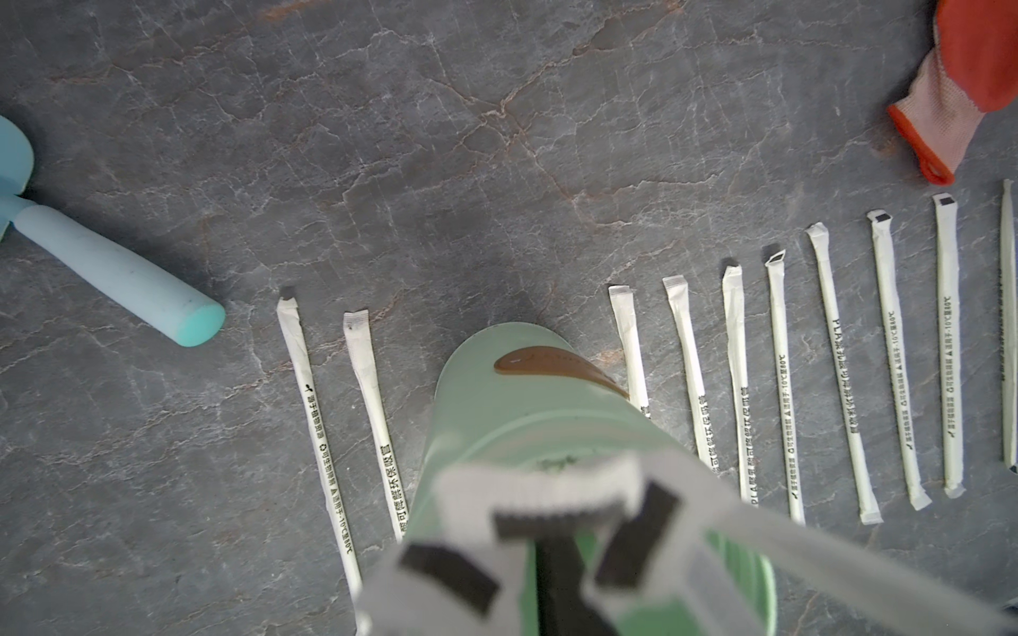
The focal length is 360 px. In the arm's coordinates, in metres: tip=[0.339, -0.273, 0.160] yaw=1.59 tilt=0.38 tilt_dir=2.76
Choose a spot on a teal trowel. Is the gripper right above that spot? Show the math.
Teal trowel: at (154, 294)
Where the gripper would land: (513, 516)
Offset right in the image ≈ -0.164 m
Offset up in the image ≈ 0.050 m
Image right, in the arm's axes = (cos(yaw), sin(yaw)) = (cos(1.59), sin(1.59)) = (-0.019, 1.000)
Image up, in the arm's axes = (-sin(yaw), cos(yaw)) = (-1.000, -0.019)
Move = offset right · image right + offset up · image up = -0.164 · (-0.019, 1.000) + 0.050 · (-1.000, -0.019) = (-0.047, -0.165) m
Goal = tip + move = (0.339, -0.273) + (-0.047, -0.165) = (0.292, -0.438) m
Length of the move = √((-0.047)² + (-0.165)²) = 0.172 m
Lined up (within 0.02 m)? 0.172 ≥ 0.02, so no
